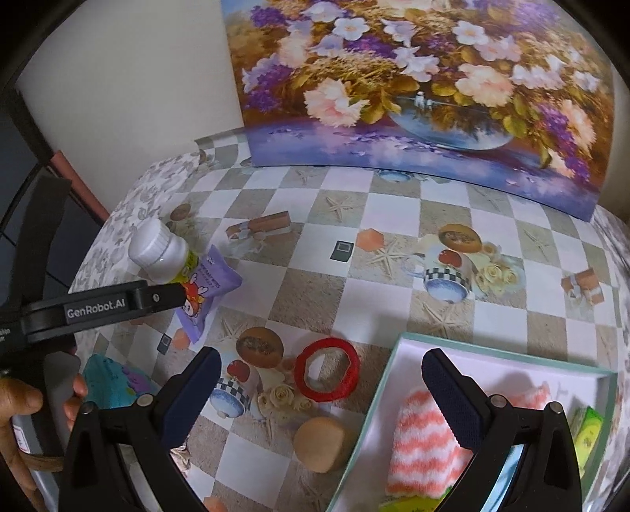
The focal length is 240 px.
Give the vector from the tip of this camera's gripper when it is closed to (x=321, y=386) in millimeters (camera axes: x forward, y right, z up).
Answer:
(66, 1, -58)

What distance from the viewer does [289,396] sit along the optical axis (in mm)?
196

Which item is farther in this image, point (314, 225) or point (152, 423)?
point (314, 225)

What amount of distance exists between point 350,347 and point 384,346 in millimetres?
32

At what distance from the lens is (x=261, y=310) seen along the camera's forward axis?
243 millimetres

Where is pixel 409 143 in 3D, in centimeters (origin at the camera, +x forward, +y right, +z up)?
(26.6, 11.8, 17.4)

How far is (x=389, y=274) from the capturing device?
0.762ft

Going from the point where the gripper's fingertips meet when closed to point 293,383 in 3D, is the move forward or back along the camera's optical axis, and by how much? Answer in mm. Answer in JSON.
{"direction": "forward", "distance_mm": 72}

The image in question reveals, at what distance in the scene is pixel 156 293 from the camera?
134 millimetres

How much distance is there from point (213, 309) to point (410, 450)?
0.782 ft

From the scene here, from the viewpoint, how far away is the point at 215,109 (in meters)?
0.382

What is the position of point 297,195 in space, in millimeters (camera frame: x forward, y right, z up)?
(313, -29, 111)

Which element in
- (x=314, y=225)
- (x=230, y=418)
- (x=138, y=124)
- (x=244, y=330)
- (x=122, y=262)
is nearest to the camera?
(x=230, y=418)

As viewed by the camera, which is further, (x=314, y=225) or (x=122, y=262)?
(x=122, y=262)

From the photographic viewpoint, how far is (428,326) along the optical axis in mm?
200

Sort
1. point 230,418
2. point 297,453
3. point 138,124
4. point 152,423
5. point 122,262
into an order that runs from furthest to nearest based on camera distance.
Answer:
1. point 138,124
2. point 122,262
3. point 230,418
4. point 297,453
5. point 152,423

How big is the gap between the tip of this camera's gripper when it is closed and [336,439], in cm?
9.4

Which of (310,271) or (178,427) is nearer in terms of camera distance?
(178,427)

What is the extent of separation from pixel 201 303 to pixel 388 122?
0.306 m

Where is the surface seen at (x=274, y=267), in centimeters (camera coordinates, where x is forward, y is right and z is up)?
(26.5, -5.0, 1.1)

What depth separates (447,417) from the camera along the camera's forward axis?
0.243ft

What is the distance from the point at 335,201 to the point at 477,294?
20.0cm

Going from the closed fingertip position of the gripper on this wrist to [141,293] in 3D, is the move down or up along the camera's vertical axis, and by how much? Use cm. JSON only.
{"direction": "up", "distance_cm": 2.8}

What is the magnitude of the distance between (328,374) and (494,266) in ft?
0.670

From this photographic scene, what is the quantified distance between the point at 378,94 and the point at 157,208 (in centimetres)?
44.7

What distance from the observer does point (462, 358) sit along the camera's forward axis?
0.171 meters

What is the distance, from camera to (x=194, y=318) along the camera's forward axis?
0.222 meters
